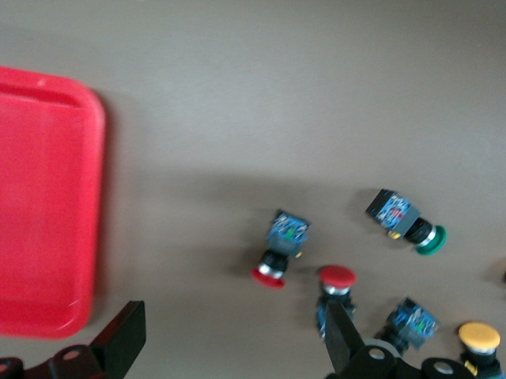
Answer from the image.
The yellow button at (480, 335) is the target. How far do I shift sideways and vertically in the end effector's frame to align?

right: 27.2 cm, down: 12.1 cm

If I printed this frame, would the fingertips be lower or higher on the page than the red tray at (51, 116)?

lower

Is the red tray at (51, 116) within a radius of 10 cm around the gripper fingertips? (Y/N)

N

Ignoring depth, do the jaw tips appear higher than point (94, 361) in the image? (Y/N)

Y

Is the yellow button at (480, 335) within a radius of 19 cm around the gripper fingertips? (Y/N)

N

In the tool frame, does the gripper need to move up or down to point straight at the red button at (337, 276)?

down

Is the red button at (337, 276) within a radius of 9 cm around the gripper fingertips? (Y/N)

N

